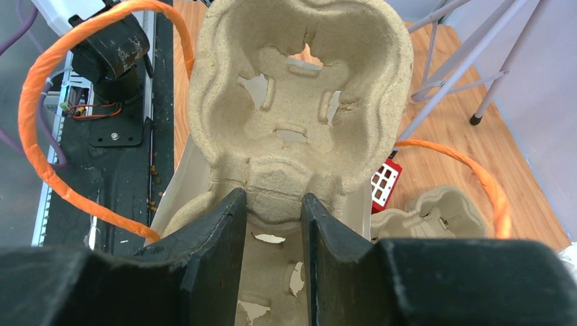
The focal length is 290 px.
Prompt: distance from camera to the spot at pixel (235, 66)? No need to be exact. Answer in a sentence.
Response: Relative to the camera, the spot at pixel (235, 66) sits at a depth of 0.15 m.

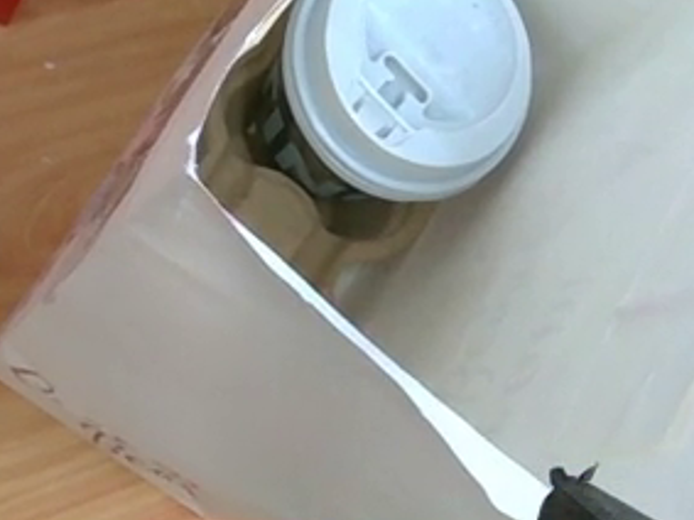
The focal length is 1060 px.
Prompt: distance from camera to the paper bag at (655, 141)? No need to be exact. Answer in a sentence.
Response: Relative to the camera, the paper bag at (655, 141) sits at a depth of 0.31 m.

